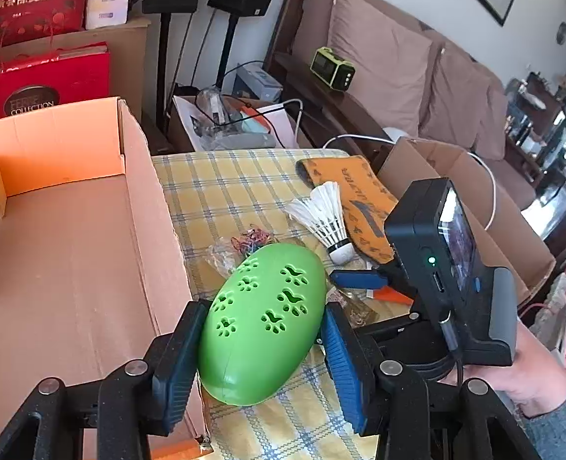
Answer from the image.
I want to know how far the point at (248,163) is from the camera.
39.2 centimetres
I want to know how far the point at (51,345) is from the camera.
17.1 centimetres
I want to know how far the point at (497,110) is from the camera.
149.4 centimetres
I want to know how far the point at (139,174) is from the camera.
23.2 centimetres
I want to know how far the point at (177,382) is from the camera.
7.3 centimetres
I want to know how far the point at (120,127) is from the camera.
26.5 centimetres
